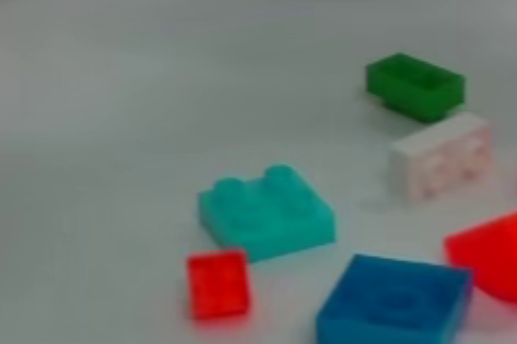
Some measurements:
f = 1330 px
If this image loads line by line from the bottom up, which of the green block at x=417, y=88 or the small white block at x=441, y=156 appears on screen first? The small white block
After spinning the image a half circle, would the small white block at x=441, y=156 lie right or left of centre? Left
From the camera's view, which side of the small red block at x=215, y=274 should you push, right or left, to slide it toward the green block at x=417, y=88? Left
